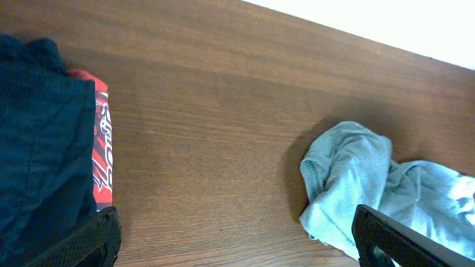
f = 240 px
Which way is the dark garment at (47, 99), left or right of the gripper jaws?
Left.

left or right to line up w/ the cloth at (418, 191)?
Right.

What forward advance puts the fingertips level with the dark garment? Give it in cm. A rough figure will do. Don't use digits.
Thirteen centimetres.

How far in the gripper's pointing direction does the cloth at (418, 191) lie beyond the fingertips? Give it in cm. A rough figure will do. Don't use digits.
Twenty-four centimetres.

